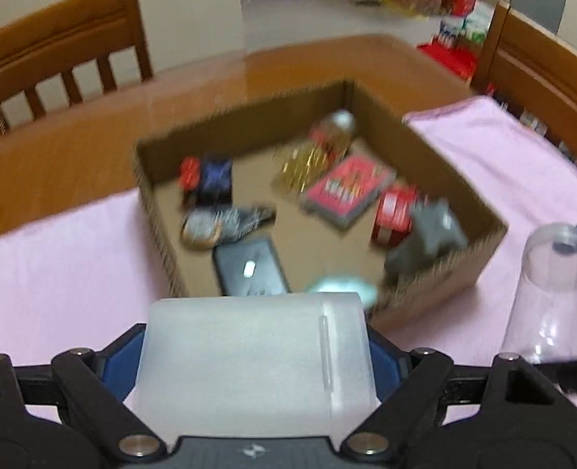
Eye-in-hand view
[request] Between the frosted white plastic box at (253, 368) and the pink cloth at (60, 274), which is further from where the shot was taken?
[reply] pink cloth
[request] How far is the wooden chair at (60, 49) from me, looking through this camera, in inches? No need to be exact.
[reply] 24
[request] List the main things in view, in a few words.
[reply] open box of small items, white container, gripper, table, pink cloth, chairs, clear container
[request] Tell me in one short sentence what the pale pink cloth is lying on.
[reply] The pale pink cloth is lying on a wooden table.
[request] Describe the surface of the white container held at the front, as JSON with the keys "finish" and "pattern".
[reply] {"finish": "smooth, translucent", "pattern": "plain"}
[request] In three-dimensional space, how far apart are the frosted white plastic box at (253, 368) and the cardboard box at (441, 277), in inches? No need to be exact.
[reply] 7
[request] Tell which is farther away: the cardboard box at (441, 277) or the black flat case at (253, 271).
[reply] black flat case
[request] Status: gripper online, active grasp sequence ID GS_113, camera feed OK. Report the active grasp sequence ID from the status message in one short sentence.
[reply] The active grasp sequence ID is GS_113.
